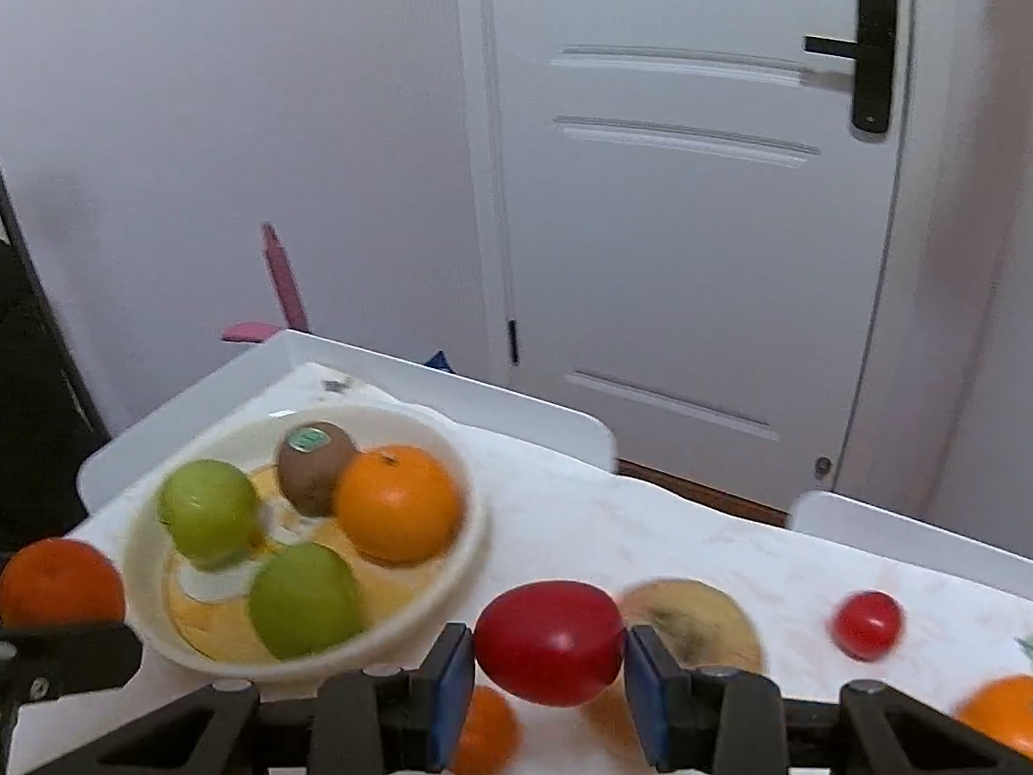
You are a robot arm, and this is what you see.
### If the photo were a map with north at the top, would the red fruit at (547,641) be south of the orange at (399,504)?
Yes.

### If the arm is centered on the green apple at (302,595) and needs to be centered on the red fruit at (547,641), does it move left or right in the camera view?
Right.

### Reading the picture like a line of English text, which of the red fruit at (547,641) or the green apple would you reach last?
The red fruit.

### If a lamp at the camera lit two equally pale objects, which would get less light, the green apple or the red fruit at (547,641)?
The green apple.

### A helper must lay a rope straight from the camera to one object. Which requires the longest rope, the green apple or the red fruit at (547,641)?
The green apple.

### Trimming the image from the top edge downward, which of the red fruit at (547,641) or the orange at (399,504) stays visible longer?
The red fruit.

